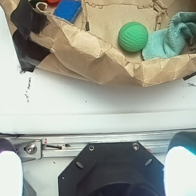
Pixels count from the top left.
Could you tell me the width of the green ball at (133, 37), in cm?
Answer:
4.1
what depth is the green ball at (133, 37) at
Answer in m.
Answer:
0.267
